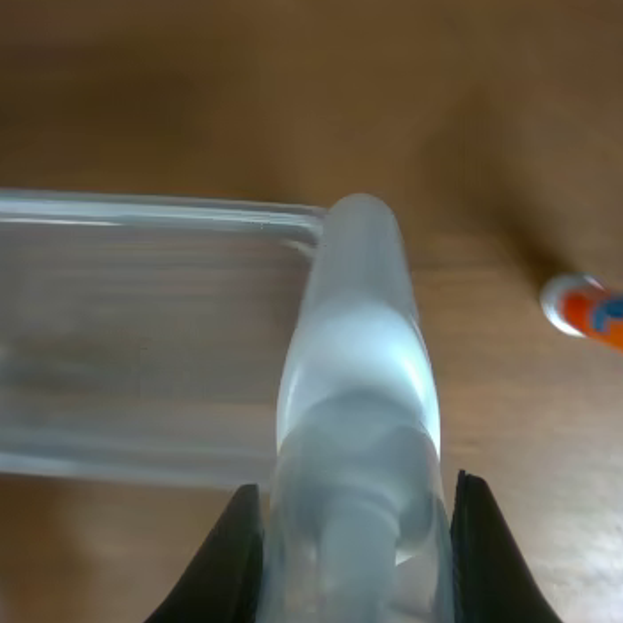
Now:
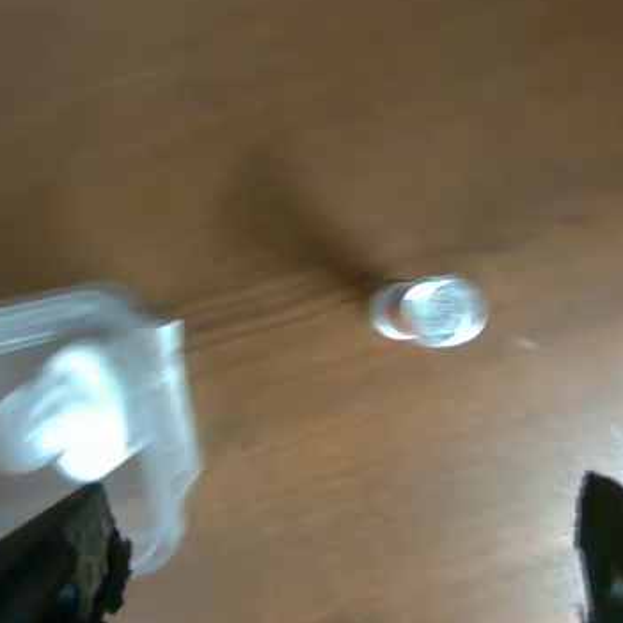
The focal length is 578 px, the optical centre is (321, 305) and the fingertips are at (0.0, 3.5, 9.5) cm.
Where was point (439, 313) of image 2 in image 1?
out of view
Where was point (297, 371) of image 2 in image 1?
[453, 332]
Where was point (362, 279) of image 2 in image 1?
[544, 262]
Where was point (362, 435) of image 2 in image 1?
[496, 411]
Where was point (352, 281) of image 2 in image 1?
[532, 260]
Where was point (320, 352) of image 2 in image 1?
[482, 322]
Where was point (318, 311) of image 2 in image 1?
[491, 281]
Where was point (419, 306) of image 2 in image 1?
out of view
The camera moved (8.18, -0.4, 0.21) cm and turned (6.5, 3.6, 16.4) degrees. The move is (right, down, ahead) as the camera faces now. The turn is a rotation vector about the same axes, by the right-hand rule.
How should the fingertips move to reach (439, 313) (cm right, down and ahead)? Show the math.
Match in image 1: out of view, so can't triangulate
Depth: about 22.2 cm
Right of the camera = (x - centre x) * depth / focal length = (439 - 321) * 22.2 / 578 = 4.5 cm
Down from the camera = (y - centre y) * depth / focal length = (313 - 305) * 22.2 / 578 = 0.3 cm
From the fingertips = (right, down, depth) - fingertips = (4.5, 0.3, 22.2) - (0.0, 3.5, 9.5) = (4.5, -3.2, 12.7) cm
Between the fingers? no
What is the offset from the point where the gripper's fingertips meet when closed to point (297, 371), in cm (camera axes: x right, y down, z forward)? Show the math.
Match in image 1: (453, 332)
Lens distortion: small
With the camera's turn undone = (453, 332) rotated by (-6.5, -3.6, -16.4) degrees = (428, 363)
Shift in x = 428 - 297 = 131 px
Pixels from centre = 428 - 321 = 107 px
Depth = (focal length * move right - pixels from centre * move ahead) / shift = (578 * 8.18 - 107 * 0.21) / 131 = (4728.04 - 22.47) / 131 = 4705.57 / 131 = 35.9 cm
Right of the camera = (x - centre x) * depth / focal length = (297 - 321) * 35.9 / 578 = -1.5 cm
Down from the camera = (y - centre y) * depth / focal length = (371 - 305) * 35.9 / 578 = 4.1 cm
From the fingertips = (right, down, depth) - fingertips = (-1.5, 4.1, 35.9) - (0.0, 3.5, 9.5) = (-1.5, 0.6, 26.4) cm
Between the fingers? no
